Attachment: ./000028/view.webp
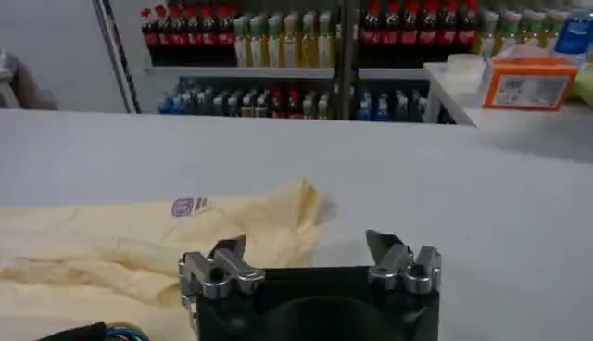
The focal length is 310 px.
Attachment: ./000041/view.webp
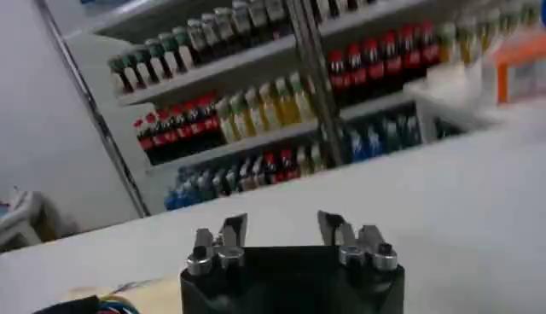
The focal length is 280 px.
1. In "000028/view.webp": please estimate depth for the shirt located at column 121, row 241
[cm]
33.7 cm
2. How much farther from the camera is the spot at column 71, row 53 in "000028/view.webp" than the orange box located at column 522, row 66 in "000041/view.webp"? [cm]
161.1 cm
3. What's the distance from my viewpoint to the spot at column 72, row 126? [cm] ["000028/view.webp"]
63.4 cm
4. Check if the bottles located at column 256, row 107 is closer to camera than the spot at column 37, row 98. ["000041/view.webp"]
Yes
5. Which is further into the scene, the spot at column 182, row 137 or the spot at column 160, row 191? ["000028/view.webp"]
The spot at column 182, row 137
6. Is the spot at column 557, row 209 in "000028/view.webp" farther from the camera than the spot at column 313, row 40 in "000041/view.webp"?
No
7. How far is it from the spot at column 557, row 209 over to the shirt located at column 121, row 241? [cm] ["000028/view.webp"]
51.1 cm
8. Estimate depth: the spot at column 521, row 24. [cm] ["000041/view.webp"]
104.4 cm
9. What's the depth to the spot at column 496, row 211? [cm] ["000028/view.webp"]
36.8 cm
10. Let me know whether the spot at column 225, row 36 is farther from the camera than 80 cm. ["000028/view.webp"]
Yes
